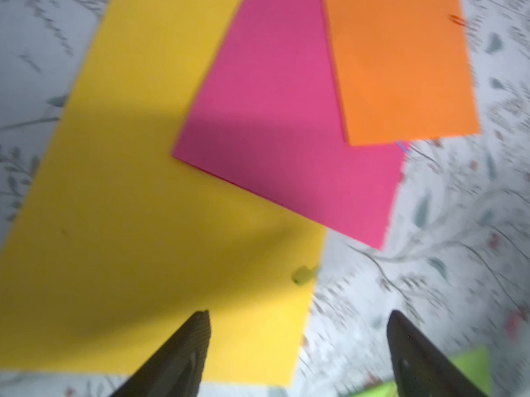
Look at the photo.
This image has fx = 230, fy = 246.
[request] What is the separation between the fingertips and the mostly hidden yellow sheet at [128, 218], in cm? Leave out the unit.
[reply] 9.5
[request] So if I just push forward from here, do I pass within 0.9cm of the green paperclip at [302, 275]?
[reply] no
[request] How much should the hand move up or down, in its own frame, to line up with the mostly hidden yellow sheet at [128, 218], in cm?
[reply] up: 2.5
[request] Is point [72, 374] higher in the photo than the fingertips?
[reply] no
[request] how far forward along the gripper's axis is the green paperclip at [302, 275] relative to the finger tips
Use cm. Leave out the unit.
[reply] 4.5
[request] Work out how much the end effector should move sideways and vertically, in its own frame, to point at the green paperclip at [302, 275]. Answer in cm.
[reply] right: 0.4, then down: 2.1
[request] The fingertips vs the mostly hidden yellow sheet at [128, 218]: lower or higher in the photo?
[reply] lower
